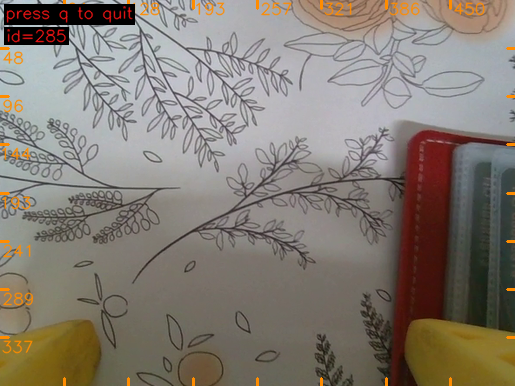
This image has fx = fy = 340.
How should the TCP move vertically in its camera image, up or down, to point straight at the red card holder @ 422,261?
up
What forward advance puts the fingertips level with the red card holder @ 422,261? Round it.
1 centimetre
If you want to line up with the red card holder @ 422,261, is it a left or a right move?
right
